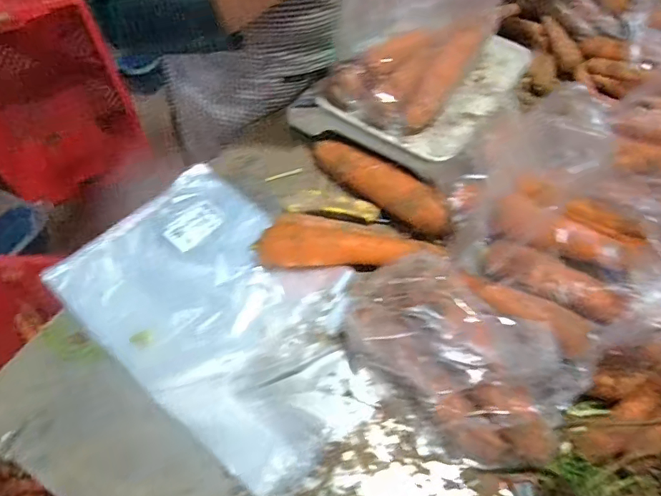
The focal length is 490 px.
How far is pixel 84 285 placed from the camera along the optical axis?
60.9 cm

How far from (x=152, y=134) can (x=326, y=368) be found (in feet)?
4.661

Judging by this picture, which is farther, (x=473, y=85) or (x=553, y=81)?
(x=553, y=81)

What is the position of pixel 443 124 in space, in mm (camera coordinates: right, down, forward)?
(149, -163, 625)

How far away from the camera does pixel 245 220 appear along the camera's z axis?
25.83 inches

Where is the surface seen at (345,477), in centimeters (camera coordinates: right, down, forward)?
(1.6, 22.2, 49.3)

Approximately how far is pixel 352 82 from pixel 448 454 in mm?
435

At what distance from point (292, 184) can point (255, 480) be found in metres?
0.374

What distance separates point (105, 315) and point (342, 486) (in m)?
0.328

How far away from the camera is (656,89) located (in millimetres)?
664

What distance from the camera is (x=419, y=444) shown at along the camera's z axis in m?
0.507

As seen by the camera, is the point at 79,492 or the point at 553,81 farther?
the point at 553,81

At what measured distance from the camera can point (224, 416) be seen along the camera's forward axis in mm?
519

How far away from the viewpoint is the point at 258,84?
733 mm

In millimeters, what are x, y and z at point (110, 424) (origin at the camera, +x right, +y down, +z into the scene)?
(-220, 176, 522)

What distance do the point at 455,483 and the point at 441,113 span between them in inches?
17.10

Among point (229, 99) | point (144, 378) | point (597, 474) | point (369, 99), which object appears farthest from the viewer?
point (229, 99)

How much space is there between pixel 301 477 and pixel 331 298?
183 mm

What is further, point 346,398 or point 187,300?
point 187,300

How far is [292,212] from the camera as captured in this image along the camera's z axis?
2.117ft

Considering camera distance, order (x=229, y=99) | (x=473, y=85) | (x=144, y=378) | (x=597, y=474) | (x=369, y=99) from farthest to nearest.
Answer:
(x=229, y=99), (x=473, y=85), (x=369, y=99), (x=144, y=378), (x=597, y=474)

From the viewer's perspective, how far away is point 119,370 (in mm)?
553

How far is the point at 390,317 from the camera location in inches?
20.10
